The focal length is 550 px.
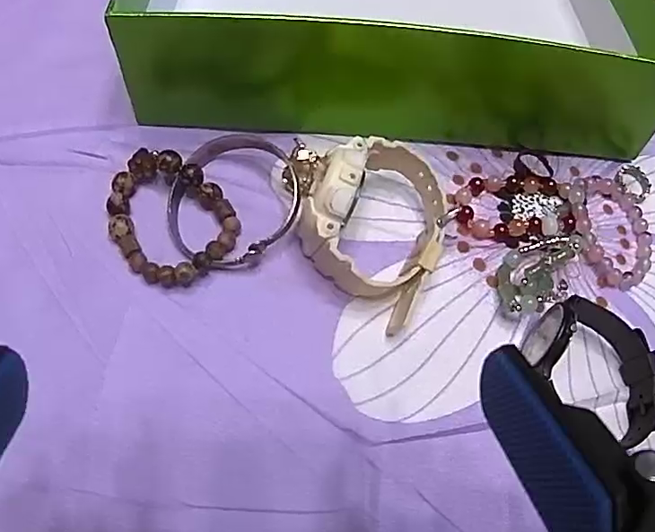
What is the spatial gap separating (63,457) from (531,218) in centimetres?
23.1

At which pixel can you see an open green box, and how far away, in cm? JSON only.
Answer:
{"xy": [396, 70], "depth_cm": 22.4}

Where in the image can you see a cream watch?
(362,214)

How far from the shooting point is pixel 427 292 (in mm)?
236

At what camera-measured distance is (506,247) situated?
0.249 meters

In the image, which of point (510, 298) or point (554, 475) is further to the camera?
point (510, 298)

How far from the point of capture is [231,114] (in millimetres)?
251

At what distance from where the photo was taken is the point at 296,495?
0.196 metres

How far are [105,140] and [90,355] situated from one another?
11.1 centimetres

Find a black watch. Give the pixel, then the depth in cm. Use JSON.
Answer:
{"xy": [606, 361], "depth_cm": 22.8}

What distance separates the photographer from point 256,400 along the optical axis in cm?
21.0

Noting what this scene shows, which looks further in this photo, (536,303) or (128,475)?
(536,303)

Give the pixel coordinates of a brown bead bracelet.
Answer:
[162,220]

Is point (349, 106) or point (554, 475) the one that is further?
point (349, 106)

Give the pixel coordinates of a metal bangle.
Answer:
(237, 196)

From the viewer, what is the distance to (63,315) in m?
0.216

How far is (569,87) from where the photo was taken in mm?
229

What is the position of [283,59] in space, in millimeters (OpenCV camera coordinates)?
(-17, -86, 219)

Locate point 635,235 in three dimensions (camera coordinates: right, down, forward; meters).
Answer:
(0.163, -0.011, 0.258)

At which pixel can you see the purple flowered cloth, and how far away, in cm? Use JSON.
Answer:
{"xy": [162, 411], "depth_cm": 20.4}

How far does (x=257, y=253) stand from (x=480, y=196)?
0.366 feet

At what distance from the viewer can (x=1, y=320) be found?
0.210 metres

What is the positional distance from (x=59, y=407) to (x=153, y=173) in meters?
0.117
